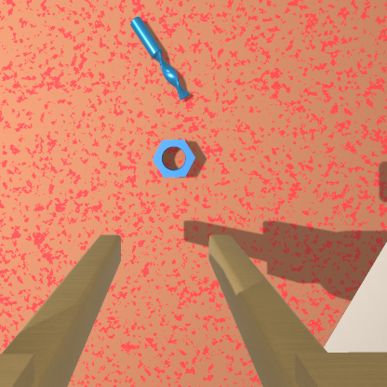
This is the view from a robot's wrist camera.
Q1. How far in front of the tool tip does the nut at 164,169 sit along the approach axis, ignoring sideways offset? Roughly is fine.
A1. Around 0.06 m.

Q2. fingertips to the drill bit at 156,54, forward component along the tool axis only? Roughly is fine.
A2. Around 0.07 m.

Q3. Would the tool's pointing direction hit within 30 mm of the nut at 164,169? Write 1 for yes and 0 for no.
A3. 0

